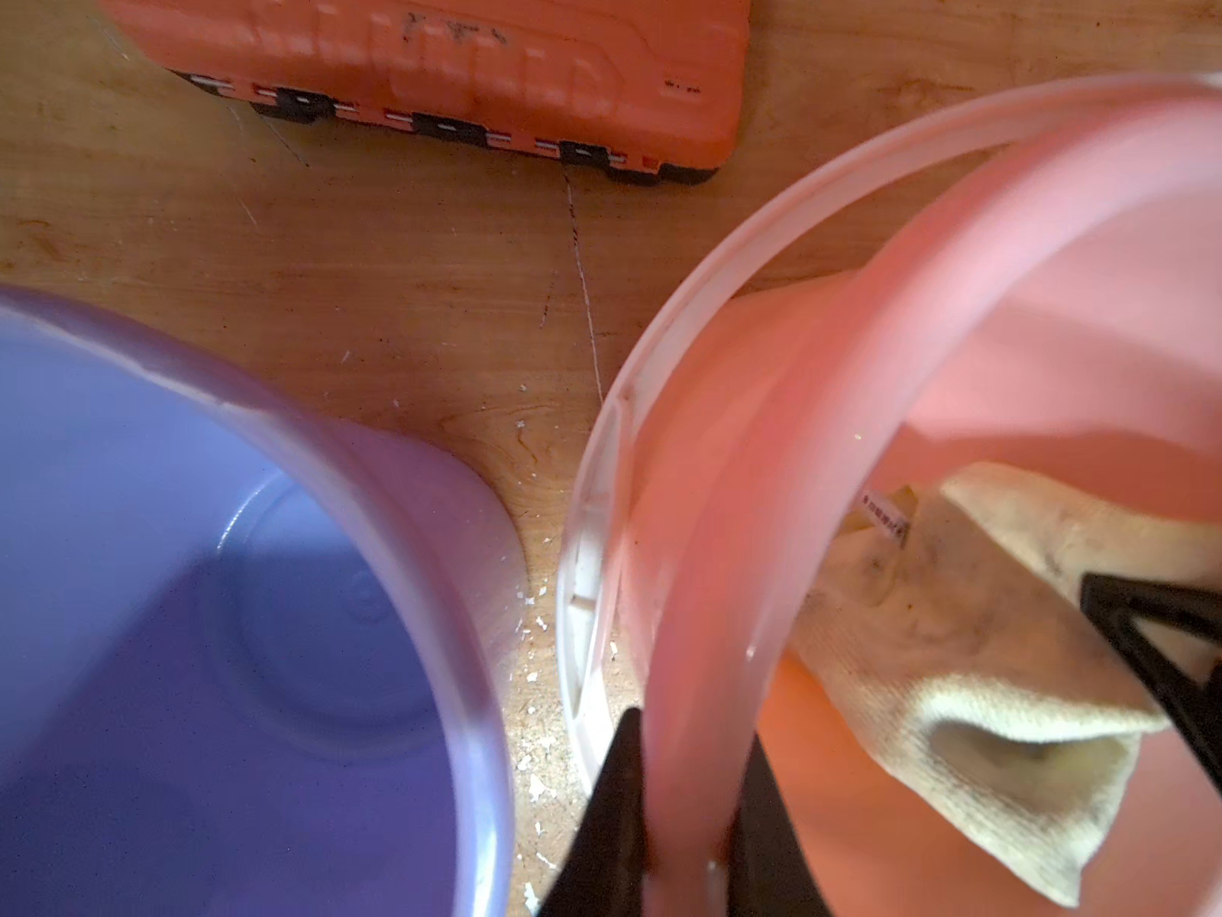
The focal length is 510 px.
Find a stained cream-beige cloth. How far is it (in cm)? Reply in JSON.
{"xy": [994, 660], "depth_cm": 17.7}
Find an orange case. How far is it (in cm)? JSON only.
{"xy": [608, 84], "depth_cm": 22.6}
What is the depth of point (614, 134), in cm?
23.3
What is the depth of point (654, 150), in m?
0.240
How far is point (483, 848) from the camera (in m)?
0.102
